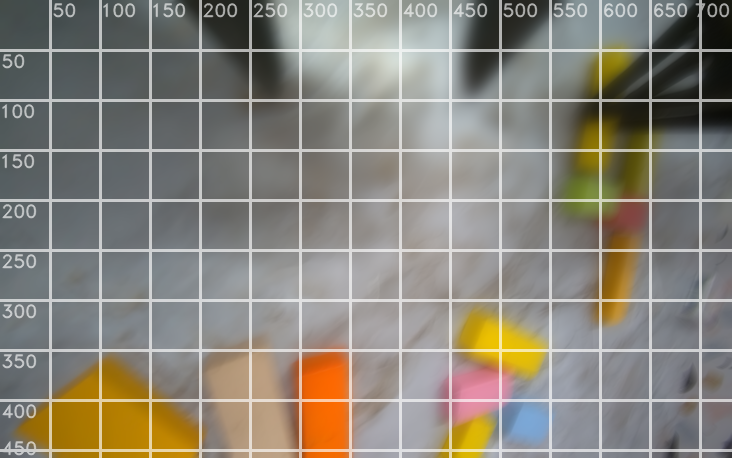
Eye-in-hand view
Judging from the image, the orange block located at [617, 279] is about 89 mm long.
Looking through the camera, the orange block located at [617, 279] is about 267 mm away.
